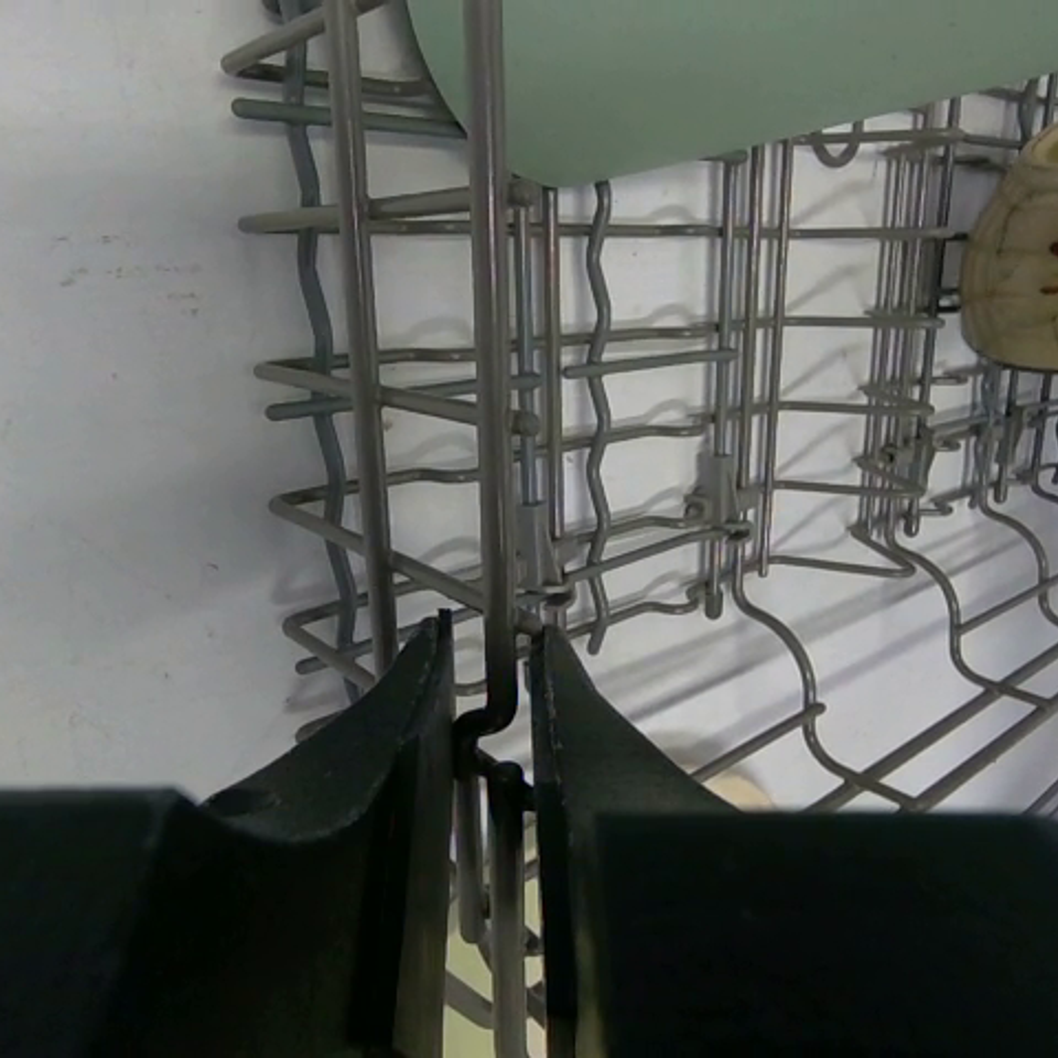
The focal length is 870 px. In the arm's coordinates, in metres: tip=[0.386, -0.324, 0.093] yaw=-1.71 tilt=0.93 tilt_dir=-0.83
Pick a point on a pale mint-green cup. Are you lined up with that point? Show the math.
Pale mint-green cup: at (622, 87)
Spot straight below the gripper: (303, 553)
Gap right in the image ≈ 0.036 m
Gap up in the image ≈ 0.096 m
Image right, in the arm's axes = (cos(yaw), sin(yaw)) = (cos(-1.71), sin(-1.71)) = (-0.139, -0.990)
Image up, in the arm's axes = (-sin(yaw), cos(yaw)) = (0.990, -0.139)
Move = gap right × image right + gap up × image up = 0.036 × (-0.139, -0.990) + 0.096 × (0.990, -0.139) = (0.090, -0.049) m
New position = tip + move = (0.386, -0.324) + (0.090, -0.049) = (0.476, -0.373) m
Length of the move = √(0.090² + (-0.049)²) = 0.102 m
Lined up (within 0.02 m)? 0.102 ≥ 0.02, so no
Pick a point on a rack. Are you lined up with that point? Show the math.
Rack: at (951, 441)
Spot straight below the gripper: (303, 553)
Gap right in the image ≈ 0.308 m
Gap up in the image ≈ 0.009 m
Image right, in the arm's axes = (cos(yaw), sin(yaw)) = (cos(-1.71), sin(-1.71)) = (-0.139, -0.990)
Image up, in the arm's axes = (-sin(yaw), cos(yaw)) = (0.990, -0.139)
Move = gap right × image right + gap up × image up = 0.308 × (-0.139, -0.990) + 0.009 × (0.990, -0.139) = (-0.034, -0.306) m
New position = tip + move = (0.386, -0.324) + (-0.034, -0.306) = (0.352, -0.630) m
Length of the move = √((-0.034)² + (-0.306)²) = 0.308 m
Lined up (within 0.02 m)? 0.308 ≥ 0.02, so no
